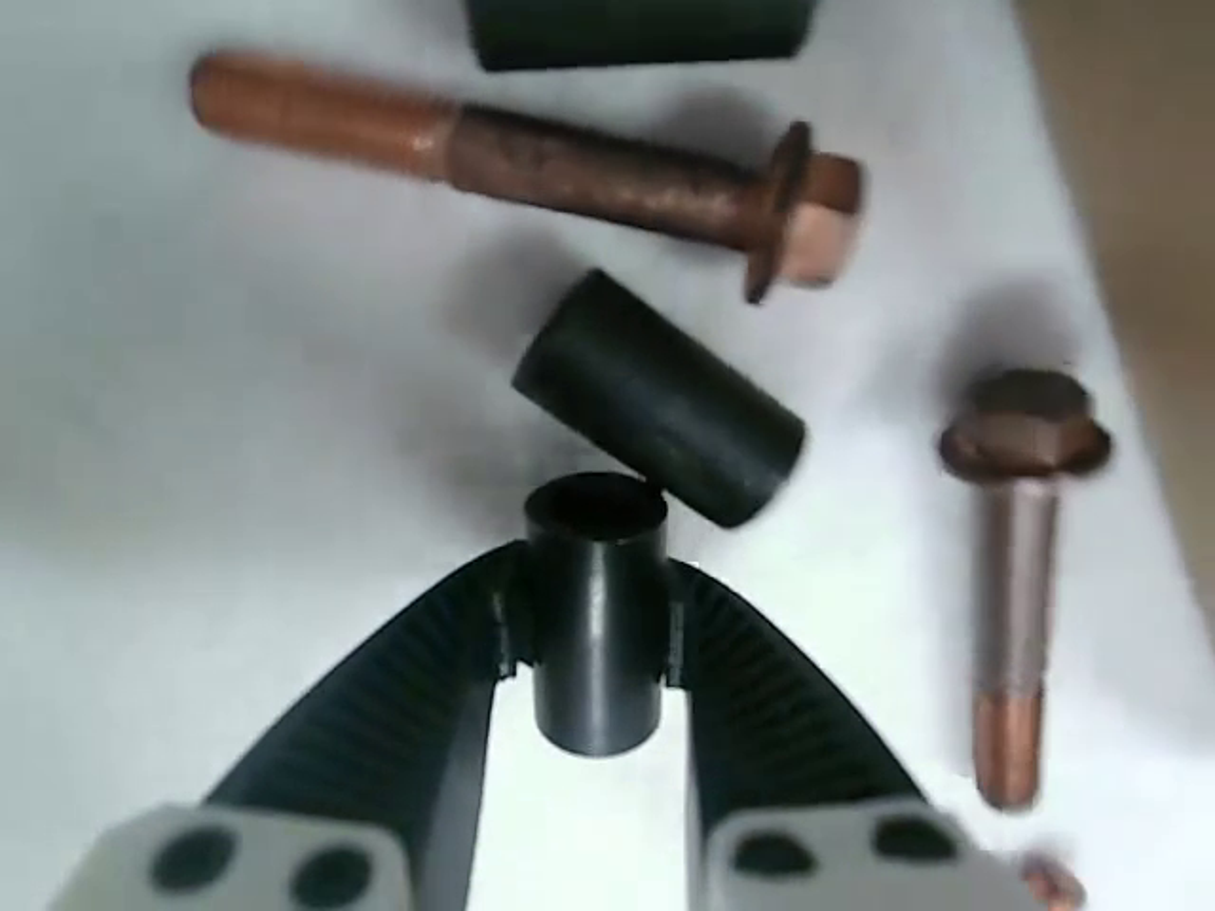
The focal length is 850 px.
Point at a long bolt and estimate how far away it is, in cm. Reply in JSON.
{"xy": [511, 154], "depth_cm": 9.8}
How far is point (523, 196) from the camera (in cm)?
10.1
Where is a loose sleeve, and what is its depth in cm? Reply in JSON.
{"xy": [657, 397], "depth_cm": 10.3}
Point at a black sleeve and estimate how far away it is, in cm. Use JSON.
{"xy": [598, 570], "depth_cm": 10.5}
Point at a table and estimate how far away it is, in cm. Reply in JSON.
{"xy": [230, 378], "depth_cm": 11.5}
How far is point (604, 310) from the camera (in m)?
0.102
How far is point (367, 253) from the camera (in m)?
0.109
